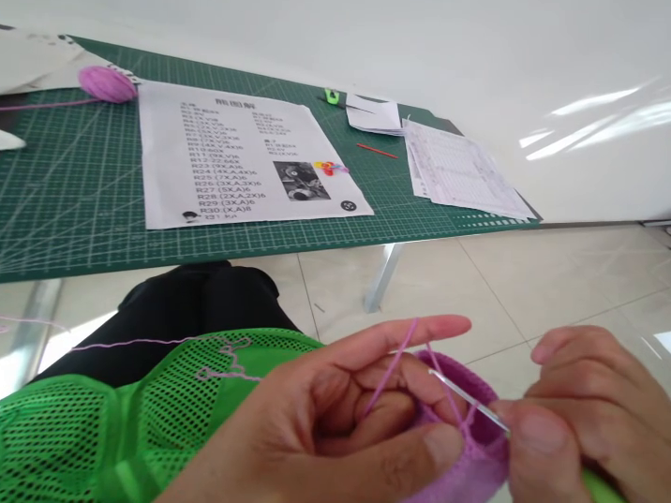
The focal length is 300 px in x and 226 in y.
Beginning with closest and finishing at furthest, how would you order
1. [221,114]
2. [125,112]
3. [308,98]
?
[125,112] < [221,114] < [308,98]

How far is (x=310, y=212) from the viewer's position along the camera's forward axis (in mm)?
321

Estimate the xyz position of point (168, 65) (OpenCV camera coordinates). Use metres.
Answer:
(-0.223, -0.336, 0.413)

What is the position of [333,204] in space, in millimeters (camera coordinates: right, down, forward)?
(-1, -72, 336)

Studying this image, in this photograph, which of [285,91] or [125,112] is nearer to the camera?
[125,112]

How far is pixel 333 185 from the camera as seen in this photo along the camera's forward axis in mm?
355

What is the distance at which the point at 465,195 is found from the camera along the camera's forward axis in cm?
42.1

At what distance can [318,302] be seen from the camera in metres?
1.06

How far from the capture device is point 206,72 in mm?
431

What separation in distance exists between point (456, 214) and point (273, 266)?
0.82 metres

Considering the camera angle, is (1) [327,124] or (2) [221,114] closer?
(2) [221,114]

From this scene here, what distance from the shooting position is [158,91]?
36.8 cm

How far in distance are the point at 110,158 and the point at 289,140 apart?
0.594ft

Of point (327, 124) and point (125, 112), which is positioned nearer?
point (125, 112)

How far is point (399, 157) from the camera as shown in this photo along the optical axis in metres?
0.44

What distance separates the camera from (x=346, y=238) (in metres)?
0.32

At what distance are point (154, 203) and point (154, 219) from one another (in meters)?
0.02

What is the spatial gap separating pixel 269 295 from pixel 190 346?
6.23 inches

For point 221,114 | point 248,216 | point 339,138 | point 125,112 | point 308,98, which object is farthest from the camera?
point 308,98

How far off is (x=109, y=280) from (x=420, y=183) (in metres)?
0.95

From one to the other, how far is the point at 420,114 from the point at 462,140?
115mm

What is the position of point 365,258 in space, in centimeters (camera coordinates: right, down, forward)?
(12.5, 3.3, 120.7)

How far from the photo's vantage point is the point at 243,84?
1.440 ft
